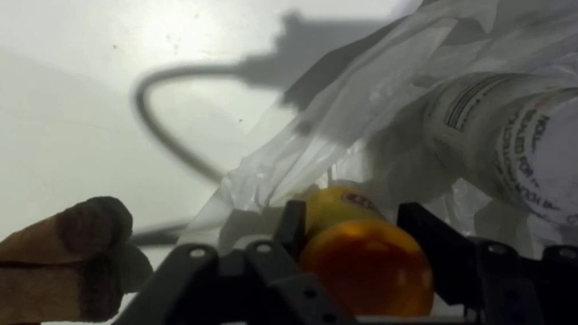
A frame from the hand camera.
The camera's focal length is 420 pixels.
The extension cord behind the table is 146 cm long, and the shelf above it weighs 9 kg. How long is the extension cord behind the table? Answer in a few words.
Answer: 146 cm
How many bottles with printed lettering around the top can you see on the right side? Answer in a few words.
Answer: Just one
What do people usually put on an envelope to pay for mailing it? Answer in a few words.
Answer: A postage stamp
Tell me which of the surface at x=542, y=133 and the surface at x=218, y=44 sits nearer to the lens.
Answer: surface at x=542, y=133
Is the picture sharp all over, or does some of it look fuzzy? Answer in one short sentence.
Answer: The picture looks soft and somewhat blurry.
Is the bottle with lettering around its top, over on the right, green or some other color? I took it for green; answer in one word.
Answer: White
